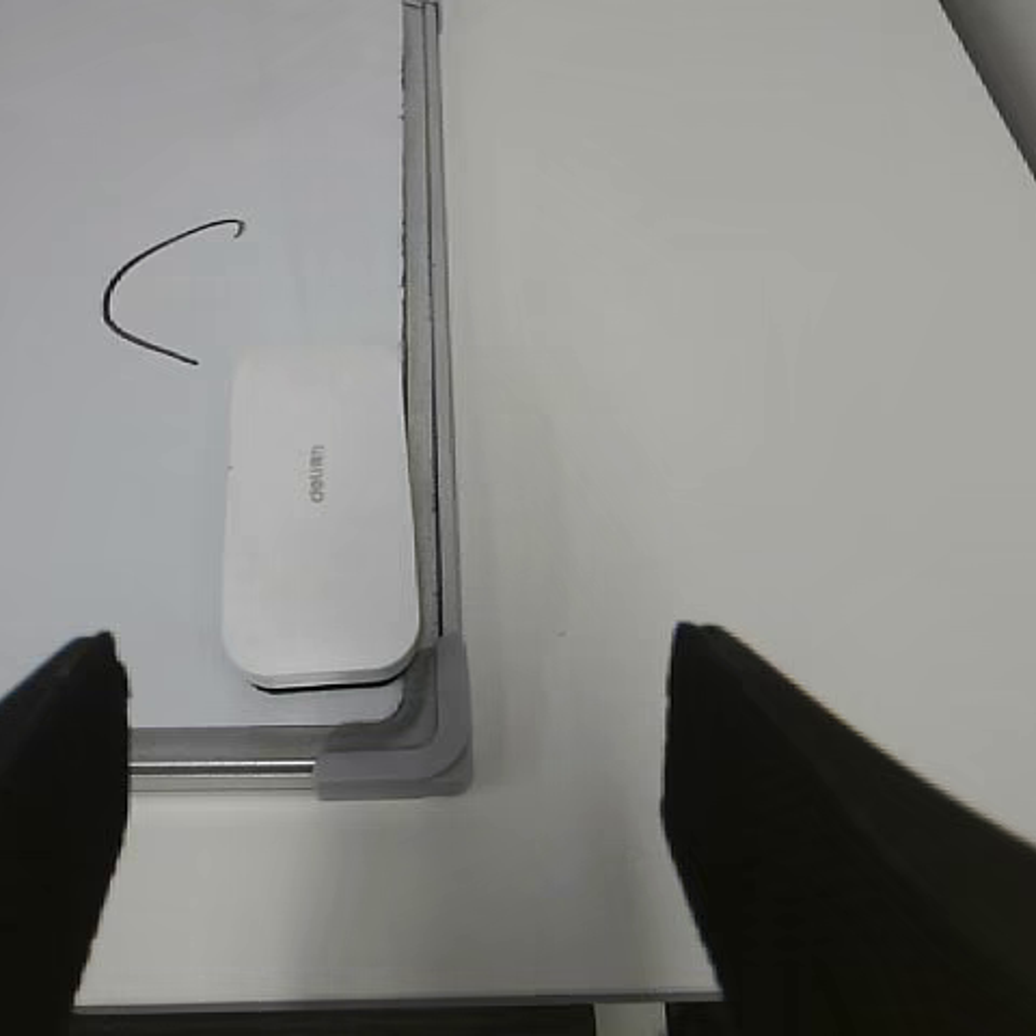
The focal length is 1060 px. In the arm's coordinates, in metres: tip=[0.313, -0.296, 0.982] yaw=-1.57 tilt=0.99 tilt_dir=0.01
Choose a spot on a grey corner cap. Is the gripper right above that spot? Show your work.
Grey corner cap: at (411, 743)
Where the gripper would land: (385, 968)
Error right in the image ≈ 0.009 m
Error up in the image ≈ 0.061 m
Image right, in the arm's axes = (cos(yaw), sin(yaw)) = (cos(-1.57), sin(-1.57)) = (0.001, -1.000)
Image up, in the arm's axes = (-sin(yaw), cos(yaw)) = (1.000, 0.001)
Move = error right × image right + error up × image up = 0.009 × (0.001, -1.000) + 0.061 × (1.000, 0.001) = (0.061, -0.009) m
Target = tip + move = (0.313, -0.296) + (0.061, -0.009) = (0.374, -0.305) m
Distance to move = √(0.061² + (-0.009)²) = 0.062 m
Lined up (within 0.02 m)? 0.062 ≥ 0.02, so no
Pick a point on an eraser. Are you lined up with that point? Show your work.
Eraser: at (322, 521)
Where the gripper would land: (385, 968)
Error right in the image ≈ -0.020 m
Error up in the image ≈ 0.139 m
Image right, in the arm's axes = (cos(yaw), sin(yaw)) = (cos(-1.57), sin(-1.57)) = (0.001, -1.000)
Image up, in the arm's axes = (-sin(yaw), cos(yaw)) = (1.000, 0.001)
Move = error right × image right + error up × image up = -0.020 × (0.001, -1.000) + 0.139 × (1.000, 0.001) = (0.139, 0.020) m
Target = tip + move = (0.313, -0.296) + (0.139, 0.020) = (0.452, -0.276) m
Distance to move = √(0.139² + 0.020²) = 0.140 m
Lined up (within 0.02 m)? 0.140 ≥ 0.02, so no
